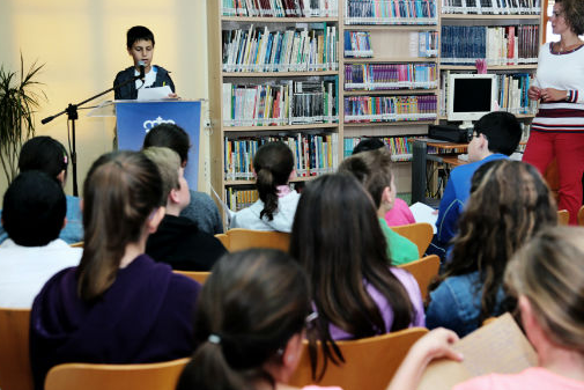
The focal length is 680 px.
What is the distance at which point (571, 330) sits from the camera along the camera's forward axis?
1.03m

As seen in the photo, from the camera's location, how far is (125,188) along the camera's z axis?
1544 millimetres

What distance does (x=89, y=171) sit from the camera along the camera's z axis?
160 centimetres

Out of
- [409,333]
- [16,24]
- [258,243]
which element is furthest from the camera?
[16,24]

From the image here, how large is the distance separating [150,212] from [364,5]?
4194 mm

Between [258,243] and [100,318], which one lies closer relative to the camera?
[100,318]

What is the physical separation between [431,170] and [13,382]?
465cm

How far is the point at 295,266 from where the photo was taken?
105 centimetres

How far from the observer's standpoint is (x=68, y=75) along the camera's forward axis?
525 centimetres

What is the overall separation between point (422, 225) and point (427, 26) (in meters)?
3.29

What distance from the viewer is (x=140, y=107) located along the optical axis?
4051mm

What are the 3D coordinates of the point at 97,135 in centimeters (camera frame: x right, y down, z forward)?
(-156, -47, 544)

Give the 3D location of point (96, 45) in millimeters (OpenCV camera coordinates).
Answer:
(-1527, -1166, 5286)

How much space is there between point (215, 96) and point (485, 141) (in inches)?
99.2

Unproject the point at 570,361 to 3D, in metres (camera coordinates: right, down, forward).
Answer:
(0.44, 0.26, 1.07)

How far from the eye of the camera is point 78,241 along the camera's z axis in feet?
8.87

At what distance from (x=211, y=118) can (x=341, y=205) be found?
4.00 m

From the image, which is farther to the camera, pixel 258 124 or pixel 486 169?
pixel 258 124

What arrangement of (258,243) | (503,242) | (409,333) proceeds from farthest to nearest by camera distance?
(258,243) > (503,242) > (409,333)

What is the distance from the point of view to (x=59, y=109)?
5.26m

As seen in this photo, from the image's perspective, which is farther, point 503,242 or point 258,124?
point 258,124

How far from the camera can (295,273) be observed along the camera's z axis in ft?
3.40

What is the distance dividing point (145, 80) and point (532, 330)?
3.90 metres
